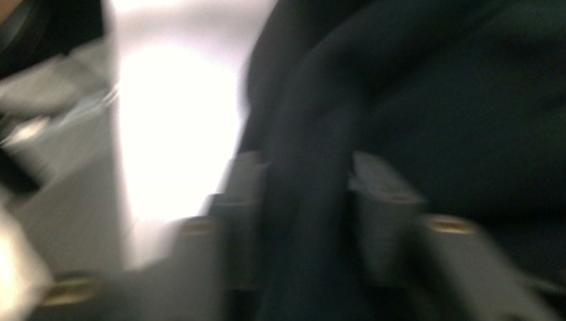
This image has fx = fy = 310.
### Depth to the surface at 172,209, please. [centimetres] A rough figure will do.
16 centimetres

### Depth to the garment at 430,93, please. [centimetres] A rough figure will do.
14 centimetres

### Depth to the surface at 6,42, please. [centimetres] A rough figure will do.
24 centimetres

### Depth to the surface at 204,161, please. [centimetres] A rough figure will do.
17 centimetres

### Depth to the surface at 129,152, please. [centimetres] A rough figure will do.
18 centimetres

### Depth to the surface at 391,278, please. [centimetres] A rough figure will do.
8 centimetres

